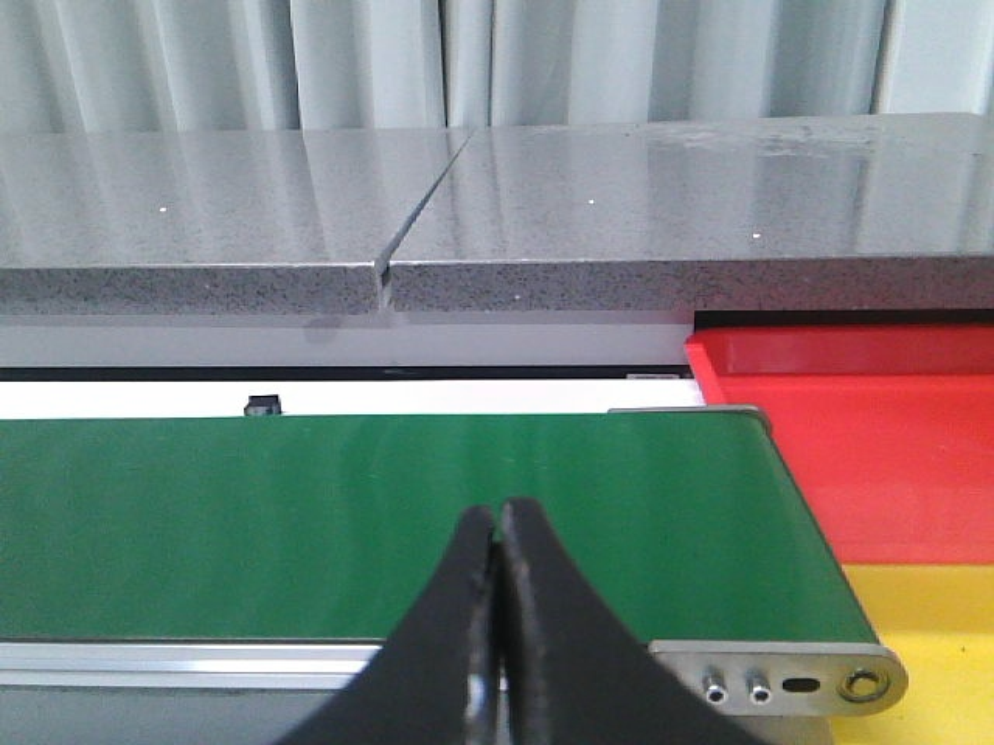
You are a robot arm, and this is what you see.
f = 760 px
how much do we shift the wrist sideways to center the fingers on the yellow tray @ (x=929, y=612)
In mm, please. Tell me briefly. Just about 184 millimetres to the right.
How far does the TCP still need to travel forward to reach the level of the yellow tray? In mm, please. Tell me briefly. About 176 millimetres along the axis.
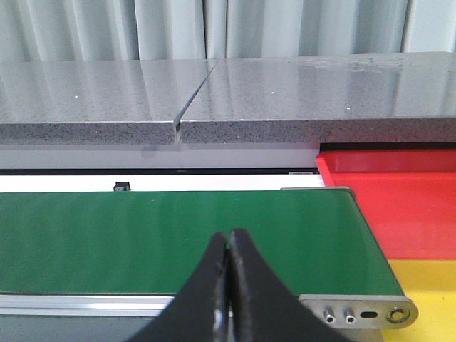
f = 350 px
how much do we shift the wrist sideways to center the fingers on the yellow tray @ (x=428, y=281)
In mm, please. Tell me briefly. Just about 185 millimetres to the right.
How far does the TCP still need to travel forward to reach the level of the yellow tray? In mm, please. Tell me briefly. About 175 millimetres along the axis.
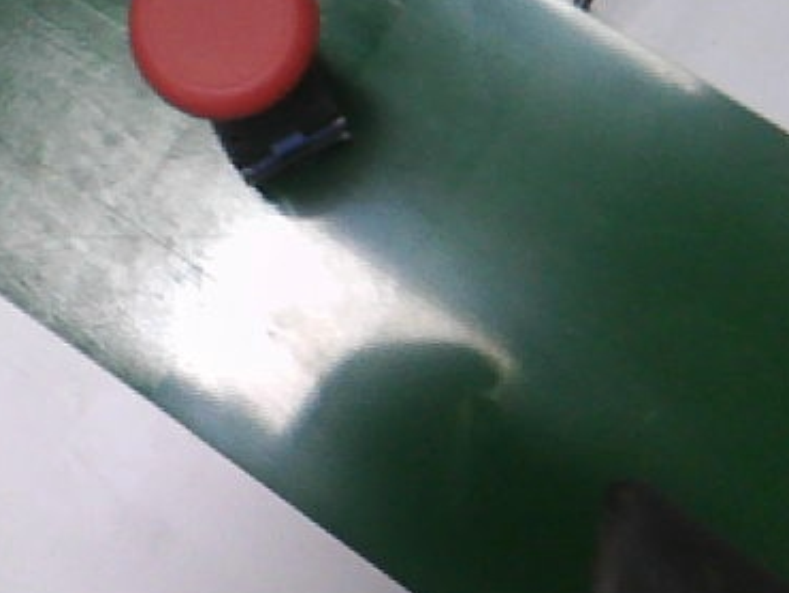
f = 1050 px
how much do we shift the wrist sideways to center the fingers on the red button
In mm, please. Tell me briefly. Just about 13 millimetres to the left.
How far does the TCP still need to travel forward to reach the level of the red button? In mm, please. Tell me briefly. About 98 millimetres along the axis.
